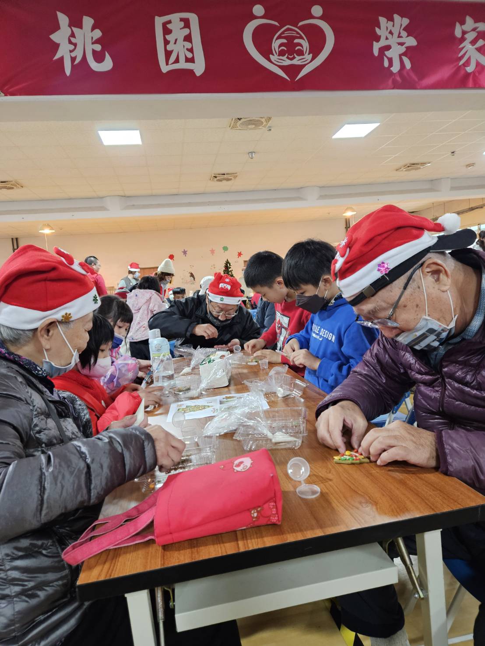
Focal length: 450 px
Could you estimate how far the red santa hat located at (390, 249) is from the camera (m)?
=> Roughly 0.941 metres.
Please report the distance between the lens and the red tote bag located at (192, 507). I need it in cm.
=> I'd say 73.1 centimetres.
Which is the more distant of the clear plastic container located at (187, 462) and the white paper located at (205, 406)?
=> The white paper is farther.
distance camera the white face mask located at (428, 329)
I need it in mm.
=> It's about 969 millimetres away.
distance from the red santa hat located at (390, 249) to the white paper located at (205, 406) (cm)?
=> I get 69.4 centimetres.
